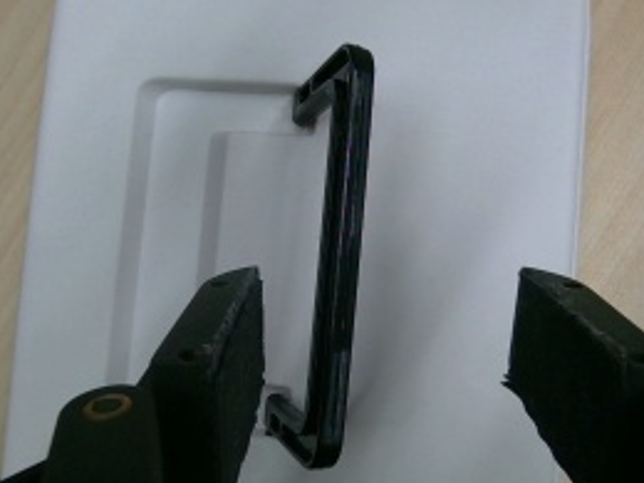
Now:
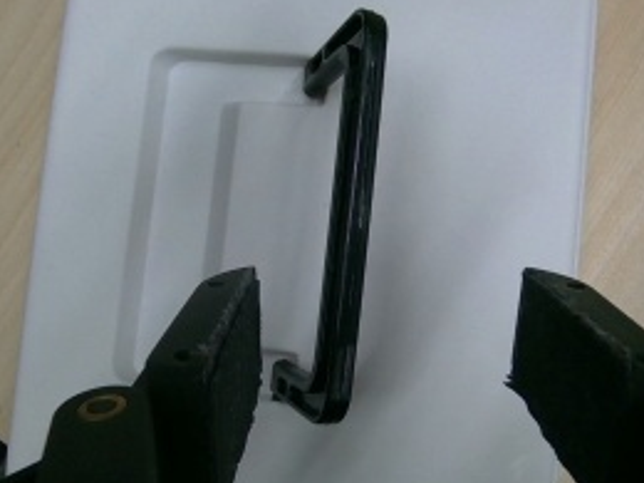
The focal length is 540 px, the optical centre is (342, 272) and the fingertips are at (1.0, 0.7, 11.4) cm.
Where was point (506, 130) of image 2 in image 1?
[499, 153]
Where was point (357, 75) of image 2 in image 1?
[345, 108]
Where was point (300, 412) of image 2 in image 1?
[293, 454]
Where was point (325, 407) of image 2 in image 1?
[319, 448]
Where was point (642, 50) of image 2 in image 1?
[637, 69]
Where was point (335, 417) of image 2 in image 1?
[329, 460]
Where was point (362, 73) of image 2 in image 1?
[349, 106]
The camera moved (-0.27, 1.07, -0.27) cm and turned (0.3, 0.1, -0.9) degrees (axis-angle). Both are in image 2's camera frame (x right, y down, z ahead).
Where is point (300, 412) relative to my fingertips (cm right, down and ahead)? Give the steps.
In image 1: (293, 454)
Lens distortion: small
Without the rotation = (293, 454) rotated by (-0.3, -0.1, 0.9) degrees = (289, 456)
Shift in y = 456 - 412 = 44 px
Pixels from centre = 456 - 272 = 184 px
Depth = (focal length · move down - pixels from centre · move ahead) / shift = (540 · 1.07 - 184 · (-0.27)) / 44 = (577.8 - (-49.68)) / 44 = 627.48 / 44 = 14.3 cm
Right of the camera = (x - centre x) · depth / focal length = (300 - 342) · 14.3 / 540 = -1.1 cm
Down from the camera = (y - centre y) · depth / focal length = (412 - 272) · 14.3 / 540 = 3.7 cm
From the fingertips = (right, down, depth) - fingertips = (-1.1, 3.7, 14.3) - (1.0, 0.7, 11.4) = (-2.1, 3.0, 2.9) cm
Would the fingertips close on that exact spot? no
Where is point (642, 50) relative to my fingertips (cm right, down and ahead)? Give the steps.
In image 1: (637, 69)
Lens distortion: small
Without the rotation = (637, 69) rotated by (-0.3, -0.1, 0.9) degrees = (638, 77)
Shift in y = 77 - 50 = 27 px
Pixels from centre = 77 - 272 = -195 px
Depth = (focal length · move down - pixels from centre · move ahead) / shift = (540 · 1.07 - (-195) · (-0.27)) / 27 = (577.8 - 52.65) / 27 = 525.15 / 27 = 19.4 cm
Right of the camera ≈ 10.9 cm
Down from the camera ≈ -8.1 cm
From the fingertips = (right, down, depth) - fingertips = (10.9, -8.1, 19.4) - (1.0, 0.7, 11.4) = (9.9, -8.8, 8.0) cm
Would the fingertips close on that exact spot? no
